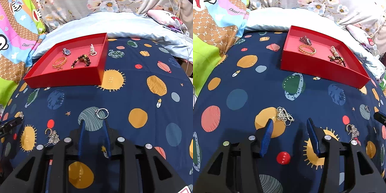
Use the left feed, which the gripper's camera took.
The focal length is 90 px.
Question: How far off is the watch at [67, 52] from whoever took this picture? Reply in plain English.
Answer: From where the picture was taken, the watch at [67, 52] is about 0.323m away.

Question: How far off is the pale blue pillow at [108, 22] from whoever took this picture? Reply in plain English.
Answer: From where the picture was taken, the pale blue pillow at [108, 22] is about 0.512m away.

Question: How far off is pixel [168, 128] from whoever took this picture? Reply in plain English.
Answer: From where the picture was taken, pixel [168, 128] is about 0.114m away.

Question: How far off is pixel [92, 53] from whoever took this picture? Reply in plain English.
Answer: From where the picture was taken, pixel [92, 53] is about 0.283m away.

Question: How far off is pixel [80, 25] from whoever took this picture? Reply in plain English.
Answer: From where the picture was taken, pixel [80, 25] is about 0.589m away.

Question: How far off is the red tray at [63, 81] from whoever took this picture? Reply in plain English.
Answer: From where the picture was taken, the red tray at [63, 81] is about 0.201m away.

